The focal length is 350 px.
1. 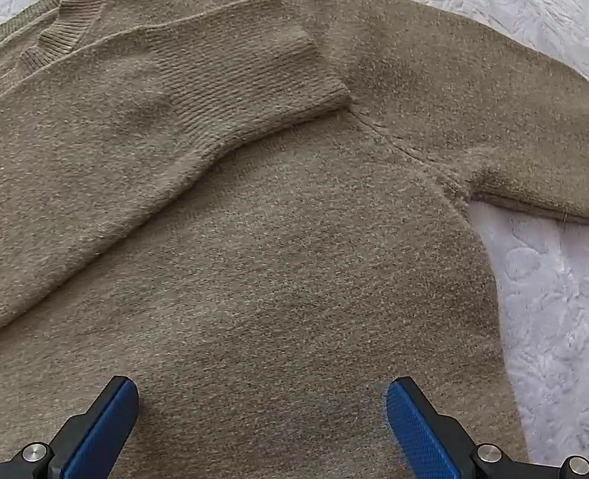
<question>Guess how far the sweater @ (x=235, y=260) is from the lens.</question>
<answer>approximately 13.6 centimetres</answer>
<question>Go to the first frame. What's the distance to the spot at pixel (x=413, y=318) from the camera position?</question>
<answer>approximately 13.5 centimetres</answer>
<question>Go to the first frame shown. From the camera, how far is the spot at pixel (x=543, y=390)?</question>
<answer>approximately 13.6 centimetres</answer>
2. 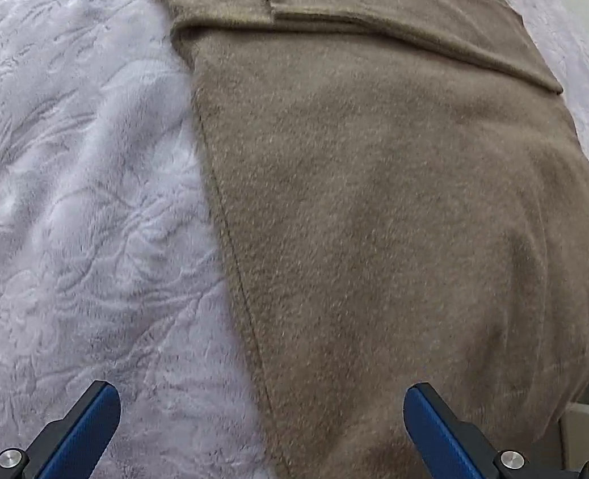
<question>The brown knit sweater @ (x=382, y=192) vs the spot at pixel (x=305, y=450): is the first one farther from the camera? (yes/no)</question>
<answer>yes</answer>
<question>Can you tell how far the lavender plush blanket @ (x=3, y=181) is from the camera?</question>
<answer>approximately 16.4 centimetres</answer>
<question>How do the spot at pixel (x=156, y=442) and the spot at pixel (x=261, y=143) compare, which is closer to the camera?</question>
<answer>the spot at pixel (x=156, y=442)</answer>
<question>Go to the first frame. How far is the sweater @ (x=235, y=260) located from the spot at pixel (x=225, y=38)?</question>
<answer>approximately 11.8 centimetres</answer>
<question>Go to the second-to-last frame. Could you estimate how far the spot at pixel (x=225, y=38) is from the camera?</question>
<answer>approximately 16.0 centimetres</answer>
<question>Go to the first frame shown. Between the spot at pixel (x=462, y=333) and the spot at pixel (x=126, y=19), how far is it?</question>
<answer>approximately 23.6 centimetres</answer>
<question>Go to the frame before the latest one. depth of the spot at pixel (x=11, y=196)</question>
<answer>approximately 13.1 centimetres</answer>
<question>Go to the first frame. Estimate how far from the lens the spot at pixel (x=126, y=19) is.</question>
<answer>approximately 15.5 centimetres</answer>
